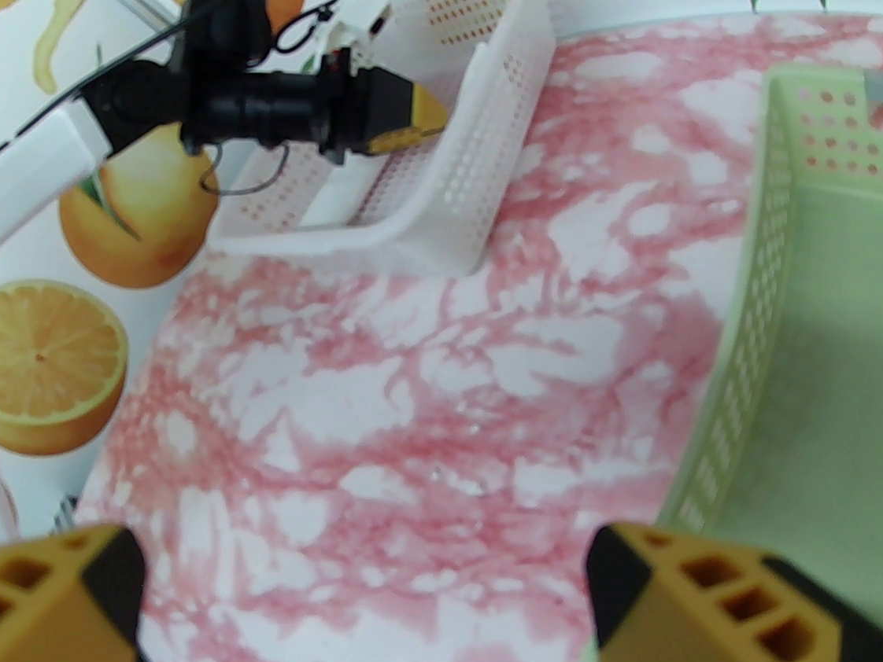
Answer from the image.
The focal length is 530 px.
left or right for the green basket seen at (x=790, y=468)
Going by the photo, right.
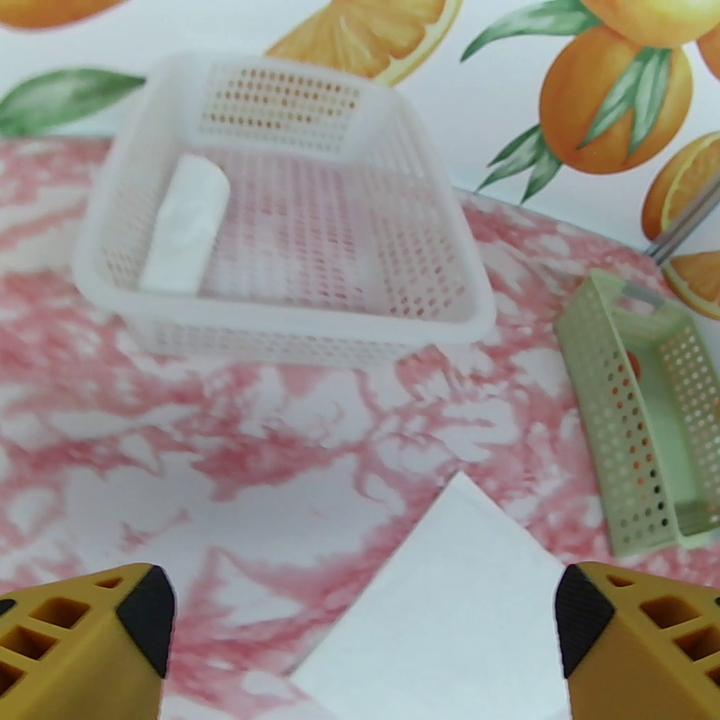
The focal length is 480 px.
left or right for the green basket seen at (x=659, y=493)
Going by the photo, right.
